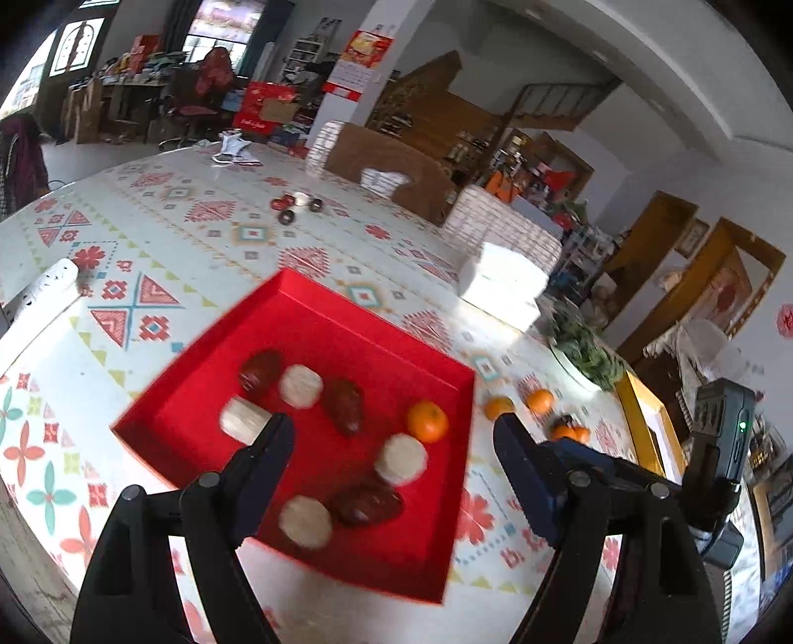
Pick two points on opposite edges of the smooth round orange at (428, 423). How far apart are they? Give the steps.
Physical size ~ 3.8 cm
Endpoints: (410, 406), (442, 437)
Size in pixels = sqrt((442 - 410)**2 + (437 - 406)**2) = 45 px
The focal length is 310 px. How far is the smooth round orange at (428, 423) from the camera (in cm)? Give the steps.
Distance = focal length * physical size / size in pixels = 310 * 3.8 / 45 = 26.2 cm
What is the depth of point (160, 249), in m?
0.272
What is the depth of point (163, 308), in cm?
22.9
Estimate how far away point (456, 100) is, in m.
3.207
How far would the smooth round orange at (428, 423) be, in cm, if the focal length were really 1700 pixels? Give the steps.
Distance = focal length * physical size / size in pixels = 1700 * 3.8 / 45 = 143.6 cm
